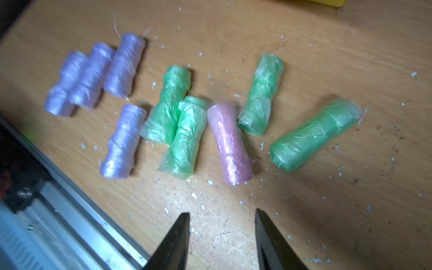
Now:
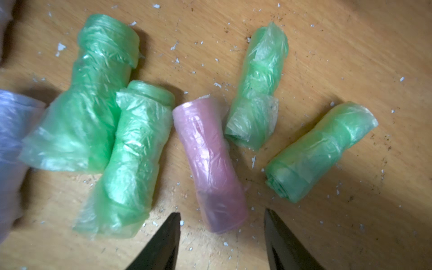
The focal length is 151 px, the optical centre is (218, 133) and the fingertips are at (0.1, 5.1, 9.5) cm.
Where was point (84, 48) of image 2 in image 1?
[166, 82]
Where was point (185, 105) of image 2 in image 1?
[213, 106]
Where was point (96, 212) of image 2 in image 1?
[168, 160]
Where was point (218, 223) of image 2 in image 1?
[230, 176]
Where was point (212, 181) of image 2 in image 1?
[227, 150]
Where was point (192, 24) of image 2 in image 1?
[221, 60]
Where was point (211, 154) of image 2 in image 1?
[227, 134]
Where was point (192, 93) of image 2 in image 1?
[219, 101]
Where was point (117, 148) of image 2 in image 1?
[178, 131]
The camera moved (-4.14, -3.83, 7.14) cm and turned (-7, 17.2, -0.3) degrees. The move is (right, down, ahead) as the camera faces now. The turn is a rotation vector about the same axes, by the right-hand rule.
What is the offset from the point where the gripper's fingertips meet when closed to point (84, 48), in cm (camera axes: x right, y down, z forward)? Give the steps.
Same point in image 1: (166, 82)
Lens distortion: small, but non-square pixels can throw off triangulation
Estimated depth ~ 11.4 cm
Right of the camera ~ -10.1 cm
Down from the camera ~ -6.0 cm
From the fingertips = (right, down, depth) - fingertips = (-10.1, -6.0, 11.4) - (0.1, 5.1, 9.5) = (-10.2, -11.1, 1.9) cm
Between the fingers? no
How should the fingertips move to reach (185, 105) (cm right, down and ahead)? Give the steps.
Same point in image 1: (213, 106)
Lens distortion: small, but non-square pixels can throw off triangulation
Estimated depth ~ 11.9 cm
Right of the camera = (x - centre x) * depth / focal length = (185 - 218) * 11.9 / 151 = -2.6 cm
Down from the camera = (y - centre y) * depth / focal length = (105 - 133) * 11.9 / 151 = -2.2 cm
From the fingertips = (right, down, depth) - fingertips = (-2.6, -2.2, 11.9) - (0.1, 5.1, 9.5) = (-2.7, -7.3, 2.4) cm
Between the fingers? no
